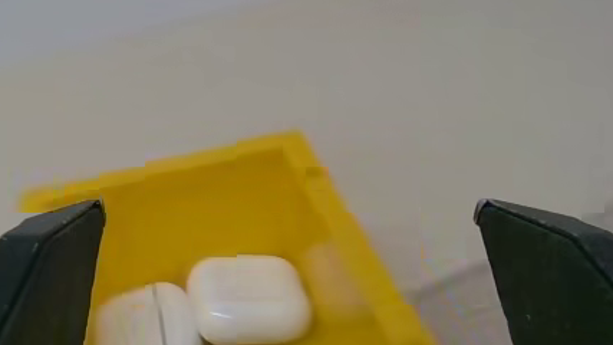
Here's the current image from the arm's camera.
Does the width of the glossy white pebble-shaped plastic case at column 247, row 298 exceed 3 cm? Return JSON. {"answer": true}
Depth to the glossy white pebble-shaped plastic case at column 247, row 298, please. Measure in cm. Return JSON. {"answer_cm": 22.3}
